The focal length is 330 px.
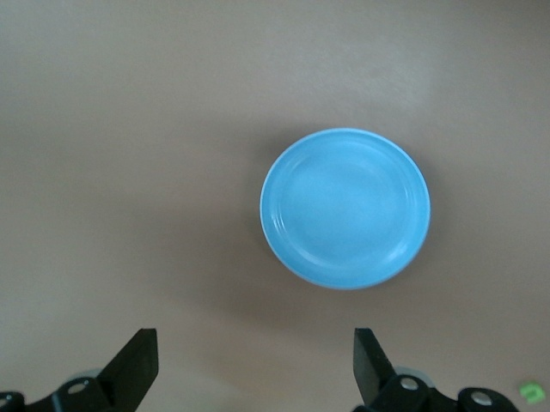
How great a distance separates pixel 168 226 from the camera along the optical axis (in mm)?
468

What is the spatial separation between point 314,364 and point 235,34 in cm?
45.7

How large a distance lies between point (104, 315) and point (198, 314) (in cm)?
16.6

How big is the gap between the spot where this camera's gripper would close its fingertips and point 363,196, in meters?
0.273

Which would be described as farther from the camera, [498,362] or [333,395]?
[333,395]

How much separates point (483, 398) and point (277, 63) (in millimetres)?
365

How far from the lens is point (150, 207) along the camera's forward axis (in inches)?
18.25

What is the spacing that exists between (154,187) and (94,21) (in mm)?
212

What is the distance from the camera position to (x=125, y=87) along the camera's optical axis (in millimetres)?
418

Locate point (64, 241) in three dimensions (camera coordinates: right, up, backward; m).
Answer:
(-0.330, -0.049, -0.509)

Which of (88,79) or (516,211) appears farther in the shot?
(88,79)

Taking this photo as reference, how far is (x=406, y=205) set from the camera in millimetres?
388

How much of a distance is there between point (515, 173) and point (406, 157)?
12.8 cm

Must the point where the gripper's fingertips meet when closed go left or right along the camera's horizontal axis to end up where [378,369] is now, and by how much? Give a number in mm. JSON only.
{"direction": "right", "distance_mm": 45}

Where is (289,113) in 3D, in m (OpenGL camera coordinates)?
(0.014, 0.113, -0.392)

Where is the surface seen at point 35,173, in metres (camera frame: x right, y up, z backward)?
(-0.353, 0.053, -0.481)

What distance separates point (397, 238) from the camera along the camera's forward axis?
0.402 m

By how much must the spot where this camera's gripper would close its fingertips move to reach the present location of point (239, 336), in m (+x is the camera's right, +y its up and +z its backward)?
(-0.048, -0.131, -0.339)

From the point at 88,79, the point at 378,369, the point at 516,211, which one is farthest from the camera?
the point at 88,79

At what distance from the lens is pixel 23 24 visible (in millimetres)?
417

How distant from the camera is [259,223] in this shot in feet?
1.448

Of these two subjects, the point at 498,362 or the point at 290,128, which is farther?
the point at 498,362

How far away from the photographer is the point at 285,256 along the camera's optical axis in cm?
42.8

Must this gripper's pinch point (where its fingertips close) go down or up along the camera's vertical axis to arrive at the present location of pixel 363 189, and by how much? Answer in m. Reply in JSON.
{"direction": "up", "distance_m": 0.087}

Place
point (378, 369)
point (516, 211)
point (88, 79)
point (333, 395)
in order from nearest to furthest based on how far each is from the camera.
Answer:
point (378, 369)
point (516, 211)
point (88, 79)
point (333, 395)

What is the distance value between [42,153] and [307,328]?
17.82 inches

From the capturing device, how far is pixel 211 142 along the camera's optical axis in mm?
420
